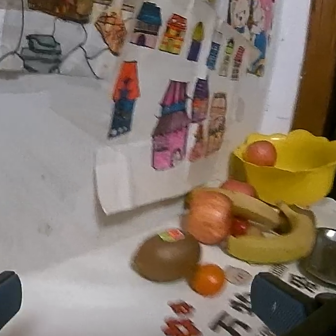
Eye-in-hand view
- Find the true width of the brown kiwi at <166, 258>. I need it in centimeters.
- 5.6 cm
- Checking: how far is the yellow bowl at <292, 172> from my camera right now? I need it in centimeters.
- 56.4 cm
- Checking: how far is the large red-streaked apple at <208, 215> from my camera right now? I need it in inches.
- 16.8 in
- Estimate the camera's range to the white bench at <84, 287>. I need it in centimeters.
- 31.2 cm
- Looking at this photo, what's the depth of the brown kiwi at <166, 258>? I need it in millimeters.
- 329 mm
